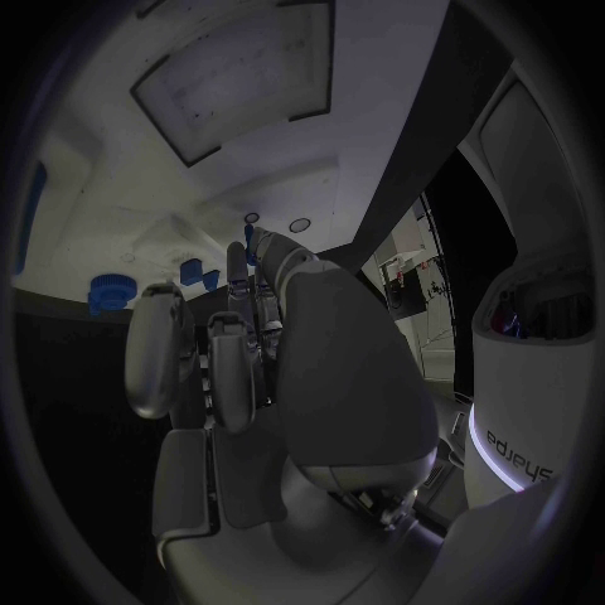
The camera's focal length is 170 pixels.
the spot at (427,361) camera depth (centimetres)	335.0
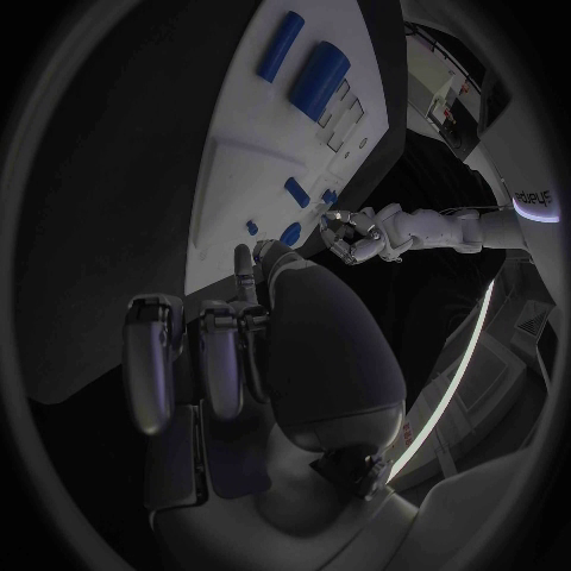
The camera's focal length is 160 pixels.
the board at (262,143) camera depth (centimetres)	14.0
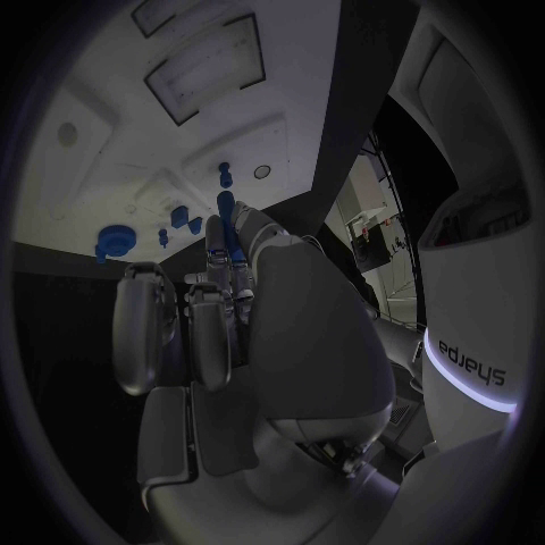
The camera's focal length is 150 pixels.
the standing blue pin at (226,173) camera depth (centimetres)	14.3
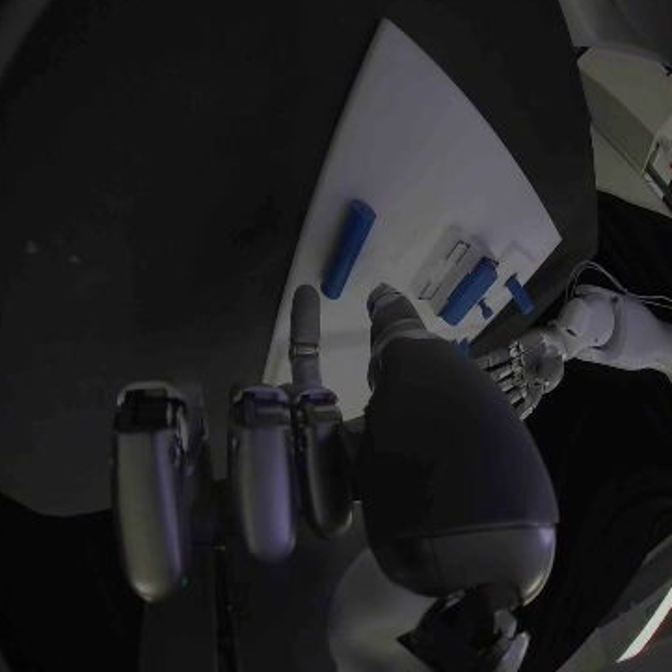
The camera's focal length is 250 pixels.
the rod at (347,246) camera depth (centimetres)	13.7
